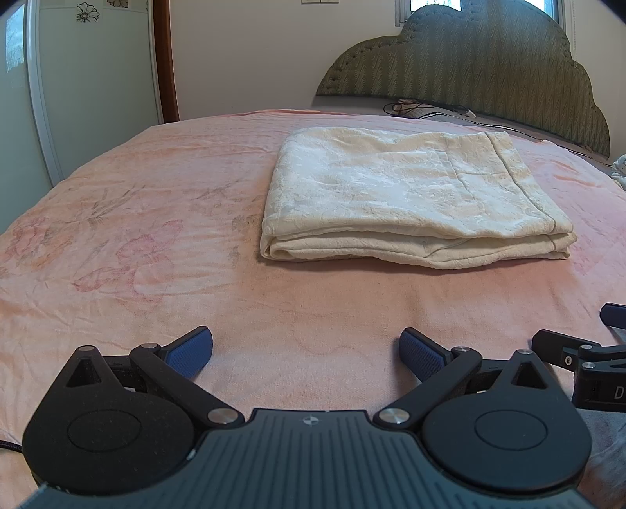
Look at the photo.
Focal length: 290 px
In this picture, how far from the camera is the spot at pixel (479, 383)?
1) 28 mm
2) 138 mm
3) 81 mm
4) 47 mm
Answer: 3)
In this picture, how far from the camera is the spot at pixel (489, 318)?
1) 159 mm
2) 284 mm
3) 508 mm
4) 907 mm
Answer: 1)
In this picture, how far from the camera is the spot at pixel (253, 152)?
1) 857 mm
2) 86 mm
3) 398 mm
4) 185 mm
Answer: 3)
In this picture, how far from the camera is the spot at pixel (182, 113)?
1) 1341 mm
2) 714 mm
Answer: 1)
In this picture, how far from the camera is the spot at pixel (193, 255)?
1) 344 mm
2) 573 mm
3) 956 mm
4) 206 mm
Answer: 4)
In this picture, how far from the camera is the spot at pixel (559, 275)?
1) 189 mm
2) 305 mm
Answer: 1)
